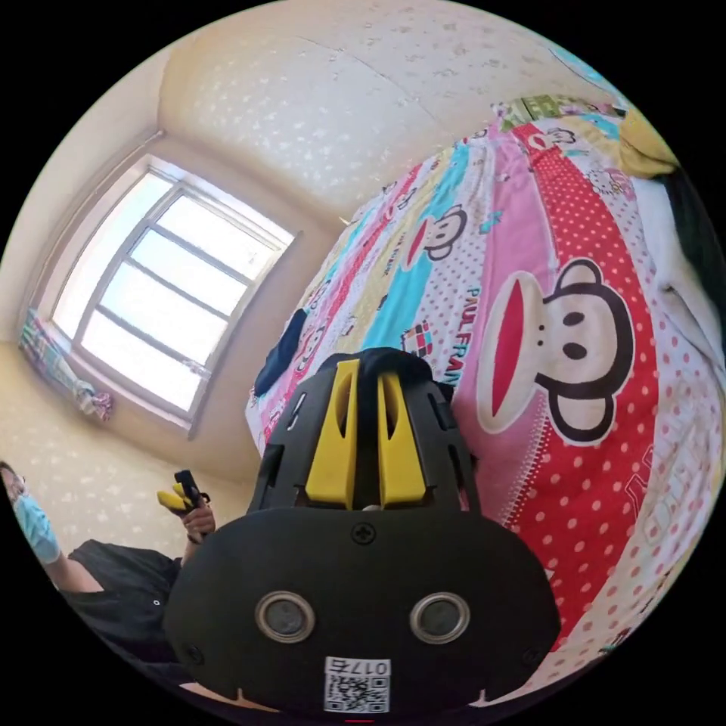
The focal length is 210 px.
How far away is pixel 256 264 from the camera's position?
1623 millimetres

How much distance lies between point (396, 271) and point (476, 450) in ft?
1.348

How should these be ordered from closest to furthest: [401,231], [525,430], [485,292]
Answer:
[525,430]
[485,292]
[401,231]

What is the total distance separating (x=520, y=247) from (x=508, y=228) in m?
0.067

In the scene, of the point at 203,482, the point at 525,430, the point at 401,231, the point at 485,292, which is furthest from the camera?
the point at 203,482

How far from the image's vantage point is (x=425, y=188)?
0.608 metres

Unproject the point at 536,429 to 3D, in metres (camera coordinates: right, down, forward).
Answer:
(0.149, 0.050, 0.141)

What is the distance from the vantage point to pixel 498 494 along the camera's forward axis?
13.9 cm

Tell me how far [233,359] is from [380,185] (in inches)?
64.44

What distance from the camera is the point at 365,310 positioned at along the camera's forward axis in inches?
18.92

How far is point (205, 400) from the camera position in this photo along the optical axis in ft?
4.309

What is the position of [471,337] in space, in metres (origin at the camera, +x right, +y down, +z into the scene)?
(0.136, -0.042, 0.244)

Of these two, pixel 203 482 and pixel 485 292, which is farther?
pixel 203 482

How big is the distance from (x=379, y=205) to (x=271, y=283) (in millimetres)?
982

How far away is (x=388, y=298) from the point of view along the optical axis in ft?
1.403

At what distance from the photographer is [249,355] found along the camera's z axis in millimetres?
1458

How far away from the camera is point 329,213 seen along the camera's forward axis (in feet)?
5.056

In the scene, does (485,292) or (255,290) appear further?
(255,290)

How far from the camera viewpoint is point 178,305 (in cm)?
127.0

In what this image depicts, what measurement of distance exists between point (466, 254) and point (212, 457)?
1.916 m

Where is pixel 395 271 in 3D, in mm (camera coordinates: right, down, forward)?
(77, -229, 456)

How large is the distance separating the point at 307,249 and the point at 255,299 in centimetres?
62.1

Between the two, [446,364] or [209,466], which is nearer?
[446,364]
